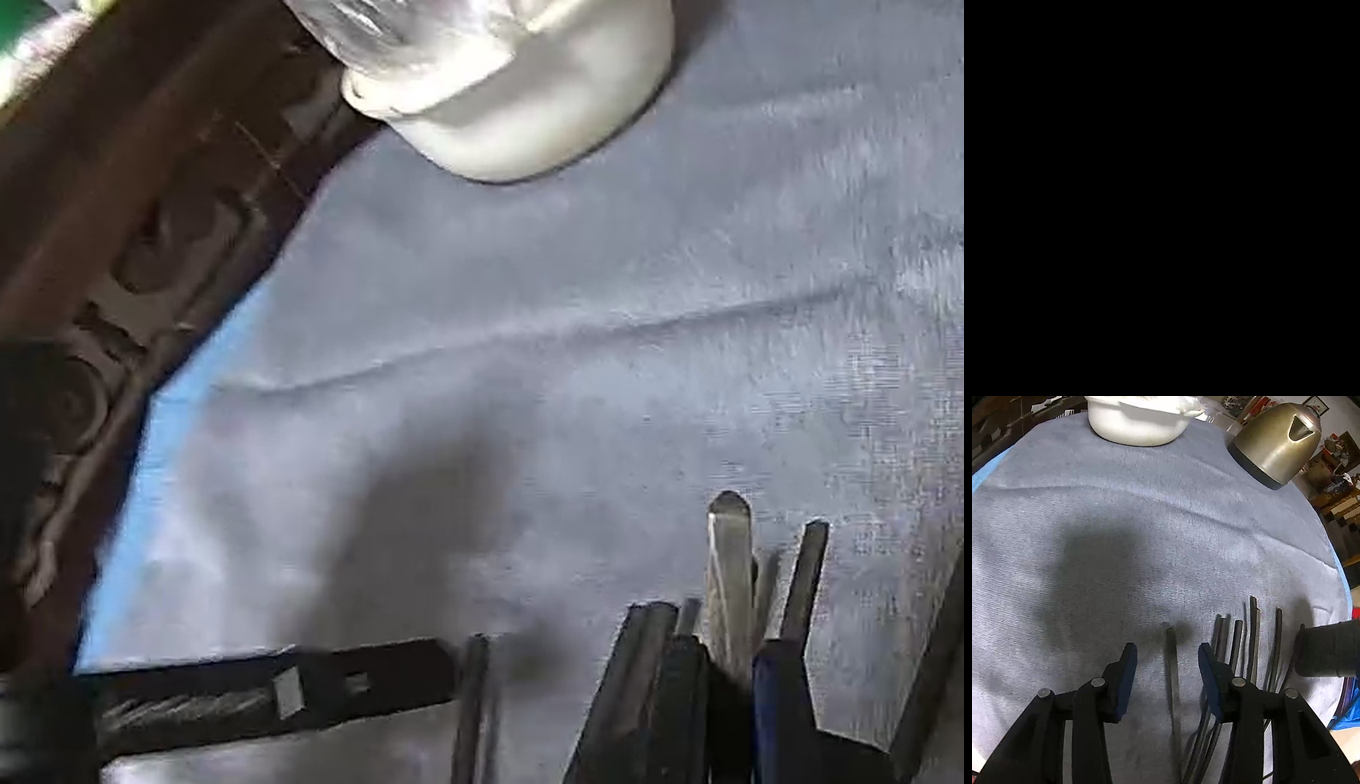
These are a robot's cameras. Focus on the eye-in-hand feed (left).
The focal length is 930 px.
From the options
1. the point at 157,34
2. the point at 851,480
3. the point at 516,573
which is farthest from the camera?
the point at 157,34

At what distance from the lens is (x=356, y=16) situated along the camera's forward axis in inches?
16.02

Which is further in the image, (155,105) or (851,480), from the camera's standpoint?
(155,105)

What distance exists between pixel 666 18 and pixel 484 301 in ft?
0.566

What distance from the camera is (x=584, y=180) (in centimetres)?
43.9

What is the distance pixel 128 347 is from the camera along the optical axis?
1.869 ft

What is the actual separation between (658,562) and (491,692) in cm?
7.0

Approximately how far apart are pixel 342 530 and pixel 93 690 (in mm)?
221

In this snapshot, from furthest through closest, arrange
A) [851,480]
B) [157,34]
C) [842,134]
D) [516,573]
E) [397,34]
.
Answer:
1. [157,34]
2. [397,34]
3. [842,134]
4. [516,573]
5. [851,480]

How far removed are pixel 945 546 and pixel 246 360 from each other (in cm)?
40.7

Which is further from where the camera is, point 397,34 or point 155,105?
point 155,105

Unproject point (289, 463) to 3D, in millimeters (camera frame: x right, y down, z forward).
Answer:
(-94, 33, 443)

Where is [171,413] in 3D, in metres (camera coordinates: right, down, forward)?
(-0.187, 0.011, 0.534)

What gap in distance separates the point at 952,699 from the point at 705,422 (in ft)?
0.429

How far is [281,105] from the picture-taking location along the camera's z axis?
2.052ft

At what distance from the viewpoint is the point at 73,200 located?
526 mm

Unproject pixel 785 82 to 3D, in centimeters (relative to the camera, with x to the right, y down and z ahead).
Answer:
(13.5, -14.6, 39.6)

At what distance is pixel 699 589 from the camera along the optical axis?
26.3 centimetres

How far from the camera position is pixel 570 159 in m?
0.452

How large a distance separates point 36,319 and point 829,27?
0.471m

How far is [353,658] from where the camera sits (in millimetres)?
235

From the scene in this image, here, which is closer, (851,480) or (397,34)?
(851,480)

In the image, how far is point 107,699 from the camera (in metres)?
0.169
